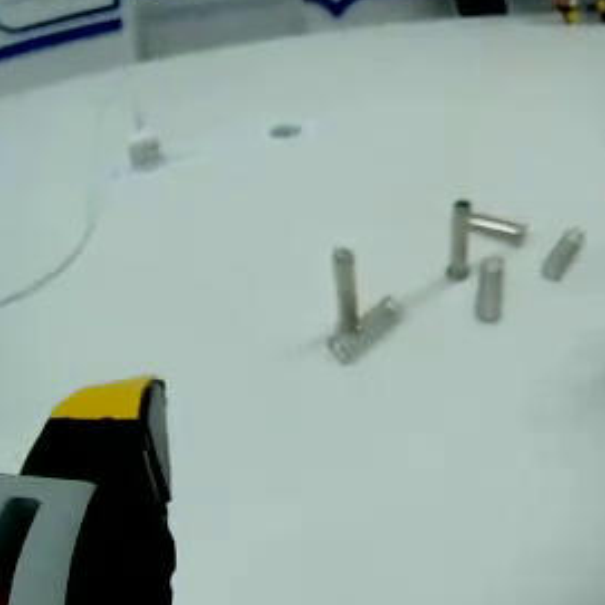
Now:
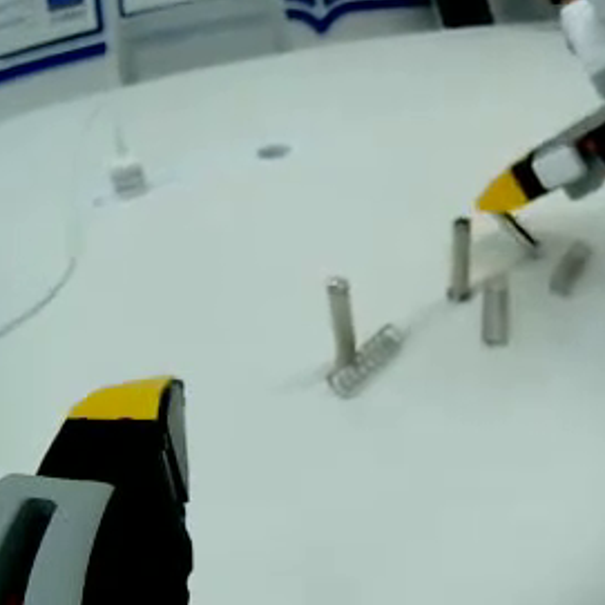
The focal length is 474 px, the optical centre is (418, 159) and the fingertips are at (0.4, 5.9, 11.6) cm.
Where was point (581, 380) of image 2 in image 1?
[568, 360]
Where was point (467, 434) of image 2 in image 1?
[458, 402]
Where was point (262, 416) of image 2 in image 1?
[266, 379]
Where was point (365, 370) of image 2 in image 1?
[366, 339]
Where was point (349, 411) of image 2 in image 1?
[350, 378]
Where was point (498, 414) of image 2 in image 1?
[488, 386]
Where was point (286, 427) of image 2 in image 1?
[289, 389]
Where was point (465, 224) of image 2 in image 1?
[465, 206]
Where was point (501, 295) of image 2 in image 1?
[496, 276]
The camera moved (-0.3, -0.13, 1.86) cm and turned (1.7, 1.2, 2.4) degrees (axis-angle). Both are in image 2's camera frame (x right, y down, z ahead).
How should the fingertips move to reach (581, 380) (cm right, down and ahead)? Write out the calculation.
In image 1: (568, 360)
Lens distortion: too large to triangulate
Depth by eye ≈ 23.2 cm
Right of the camera ≈ 9.0 cm
Down from the camera ≈ 12.3 cm
From the fingertips = (right, down, depth) − fingertips = (9.0, 12.3, 23.2) − (0.4, 5.9, 11.6) = (8.6, 6.4, 11.6) cm
Between the fingers? no
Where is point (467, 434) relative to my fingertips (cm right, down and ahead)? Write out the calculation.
In image 1: (458, 402)
Lens distortion: too large to triangulate
Depth by eye ≈ 20.5 cm
Right of the camera ≈ 2.4 cm
Down from the camera ≈ 13.6 cm
From the fingertips = (right, down, depth) − fingertips = (2.4, 13.6, 20.5) − (0.4, 5.9, 11.6) = (2.0, 7.7, 8.9) cm
Between the fingers? no
